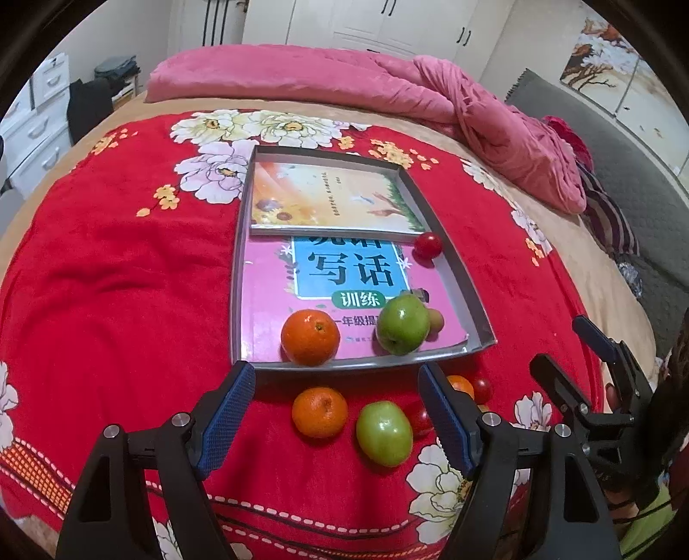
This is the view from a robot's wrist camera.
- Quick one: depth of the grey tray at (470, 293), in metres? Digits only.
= 0.255
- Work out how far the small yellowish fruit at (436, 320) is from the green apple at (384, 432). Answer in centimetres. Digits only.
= 11.1
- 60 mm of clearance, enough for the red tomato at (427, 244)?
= yes
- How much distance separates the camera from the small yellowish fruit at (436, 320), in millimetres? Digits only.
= 227
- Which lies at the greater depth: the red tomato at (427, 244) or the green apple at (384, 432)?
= red tomato
